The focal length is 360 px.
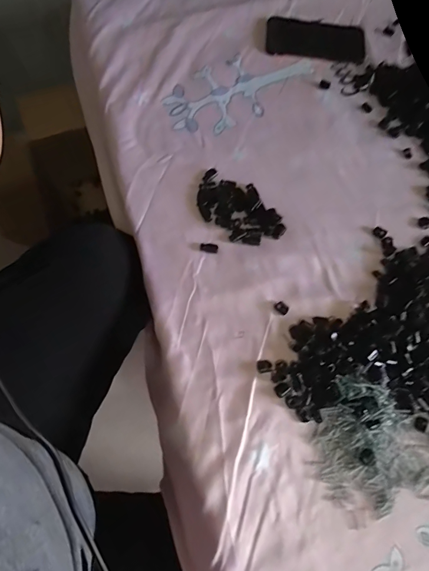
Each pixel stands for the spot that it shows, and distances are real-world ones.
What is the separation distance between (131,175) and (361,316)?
1.066ft

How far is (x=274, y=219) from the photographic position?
439mm

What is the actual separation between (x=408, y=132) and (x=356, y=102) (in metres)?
0.083

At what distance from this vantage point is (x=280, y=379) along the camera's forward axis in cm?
37.9

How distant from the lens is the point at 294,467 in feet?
1.166

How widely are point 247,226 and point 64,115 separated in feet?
2.028

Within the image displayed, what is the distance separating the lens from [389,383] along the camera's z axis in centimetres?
37.0

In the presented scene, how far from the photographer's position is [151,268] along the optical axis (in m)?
0.419

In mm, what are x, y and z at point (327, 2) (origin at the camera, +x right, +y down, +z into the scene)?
(181, -452, 573)

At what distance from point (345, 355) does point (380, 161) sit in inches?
10.65

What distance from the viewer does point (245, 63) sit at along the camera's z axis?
526mm

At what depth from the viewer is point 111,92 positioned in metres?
0.493

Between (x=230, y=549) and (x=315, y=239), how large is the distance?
33.3cm

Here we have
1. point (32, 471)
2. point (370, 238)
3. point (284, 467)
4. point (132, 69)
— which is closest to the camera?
point (32, 471)

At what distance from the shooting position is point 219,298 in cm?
40.8

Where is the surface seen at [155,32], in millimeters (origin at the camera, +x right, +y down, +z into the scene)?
(-87, -377, 535)

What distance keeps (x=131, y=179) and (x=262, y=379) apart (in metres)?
0.290

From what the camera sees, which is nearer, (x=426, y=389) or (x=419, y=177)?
(x=426, y=389)

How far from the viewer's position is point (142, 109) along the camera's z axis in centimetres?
49.3

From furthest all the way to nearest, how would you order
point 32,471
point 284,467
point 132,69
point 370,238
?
point 132,69 > point 370,238 > point 284,467 > point 32,471

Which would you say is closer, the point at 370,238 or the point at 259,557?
the point at 259,557

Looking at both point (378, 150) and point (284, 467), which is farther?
point (378, 150)

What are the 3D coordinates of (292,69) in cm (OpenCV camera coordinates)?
(11.4, -31.7, 52.6)
